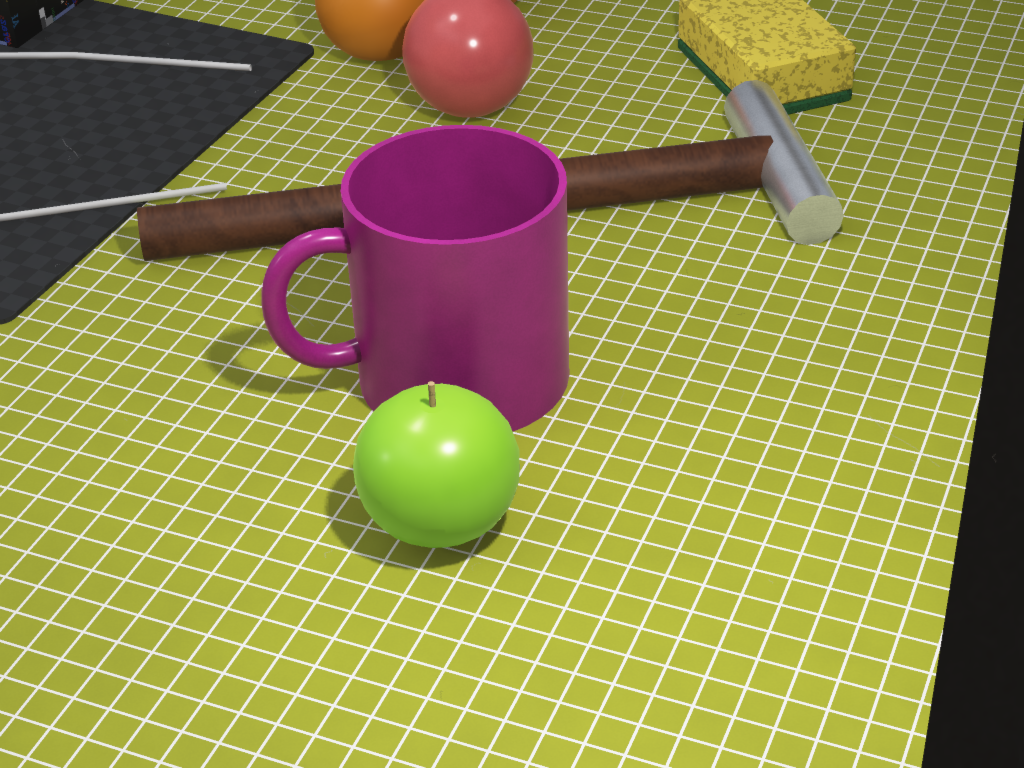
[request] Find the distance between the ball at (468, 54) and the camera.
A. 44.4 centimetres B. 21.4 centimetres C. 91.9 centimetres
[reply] C
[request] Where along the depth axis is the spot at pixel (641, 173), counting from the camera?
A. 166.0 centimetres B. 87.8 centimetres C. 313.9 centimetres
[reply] B
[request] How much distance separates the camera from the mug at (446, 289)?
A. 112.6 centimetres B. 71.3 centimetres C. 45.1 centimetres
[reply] B
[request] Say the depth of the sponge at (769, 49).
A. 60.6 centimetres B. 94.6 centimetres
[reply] B
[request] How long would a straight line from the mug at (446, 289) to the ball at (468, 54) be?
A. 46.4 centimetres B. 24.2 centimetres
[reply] B
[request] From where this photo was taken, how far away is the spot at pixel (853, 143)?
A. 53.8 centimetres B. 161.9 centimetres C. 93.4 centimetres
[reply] C
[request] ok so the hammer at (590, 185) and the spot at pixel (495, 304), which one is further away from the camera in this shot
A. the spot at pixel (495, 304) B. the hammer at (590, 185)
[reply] B
